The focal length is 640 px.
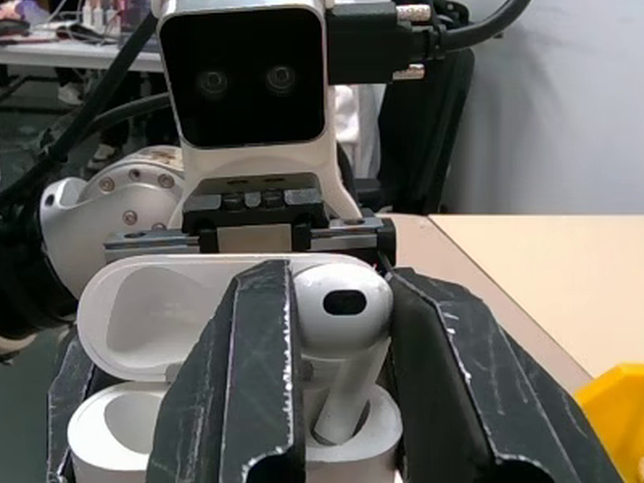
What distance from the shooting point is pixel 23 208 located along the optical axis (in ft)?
0.786

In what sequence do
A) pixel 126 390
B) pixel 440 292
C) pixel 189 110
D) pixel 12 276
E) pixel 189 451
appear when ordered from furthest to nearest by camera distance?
1. pixel 12 276
2. pixel 189 110
3. pixel 126 390
4. pixel 440 292
5. pixel 189 451

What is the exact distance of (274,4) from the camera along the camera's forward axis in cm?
13.9

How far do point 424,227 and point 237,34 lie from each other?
2.043ft

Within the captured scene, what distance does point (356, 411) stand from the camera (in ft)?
0.343

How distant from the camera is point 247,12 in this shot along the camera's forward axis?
0.458 feet

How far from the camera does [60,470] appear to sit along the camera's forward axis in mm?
112

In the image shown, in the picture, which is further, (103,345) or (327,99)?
(327,99)

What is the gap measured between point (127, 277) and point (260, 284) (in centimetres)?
4.4

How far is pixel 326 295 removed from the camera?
0.096m

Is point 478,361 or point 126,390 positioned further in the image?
point 126,390

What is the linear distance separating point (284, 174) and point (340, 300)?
0.077m

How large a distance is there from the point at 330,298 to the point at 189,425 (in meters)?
0.038

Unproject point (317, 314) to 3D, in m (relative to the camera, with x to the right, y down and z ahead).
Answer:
(-0.001, 0.011, 0.095)

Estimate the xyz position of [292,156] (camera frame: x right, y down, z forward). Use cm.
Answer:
(-0.8, -2.2, 16.5)

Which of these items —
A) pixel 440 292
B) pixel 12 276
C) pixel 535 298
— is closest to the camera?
pixel 440 292

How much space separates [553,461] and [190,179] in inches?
5.03

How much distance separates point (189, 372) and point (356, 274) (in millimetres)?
35

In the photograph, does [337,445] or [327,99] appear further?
[327,99]

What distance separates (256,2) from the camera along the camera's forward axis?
0.140m

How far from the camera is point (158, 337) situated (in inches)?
4.81

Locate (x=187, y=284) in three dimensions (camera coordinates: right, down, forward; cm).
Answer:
(-2.6, 0.8, 12.3)

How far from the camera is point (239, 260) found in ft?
0.417
